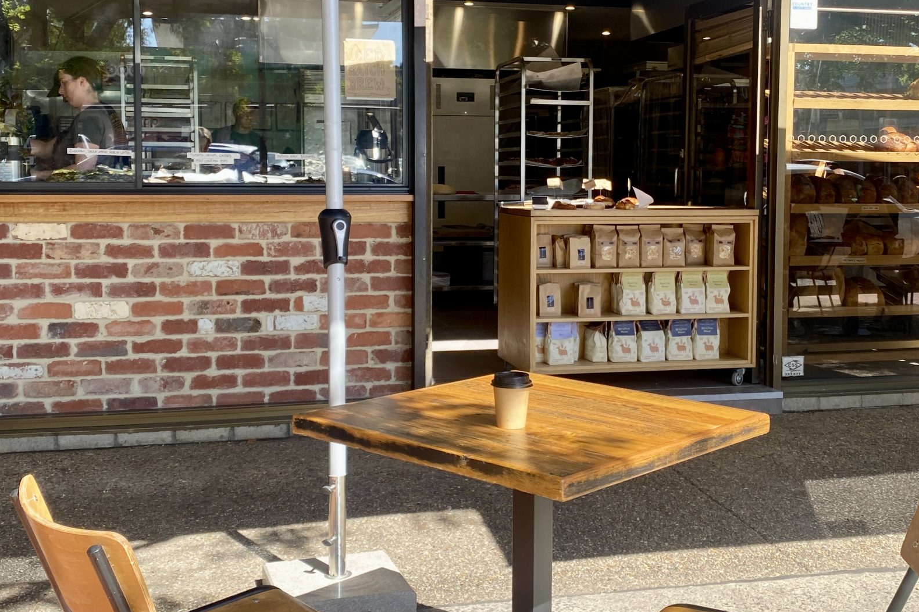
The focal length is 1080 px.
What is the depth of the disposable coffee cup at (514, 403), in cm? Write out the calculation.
Opposite edges: (511, 370), (511, 429)
Actual size ≈ 14.5 cm
Size in pixels = 429 - 370 = 59 px
Depth = focal length · actual size / size in pixels = 1080 · 14.5 / 59 = 265.4 cm
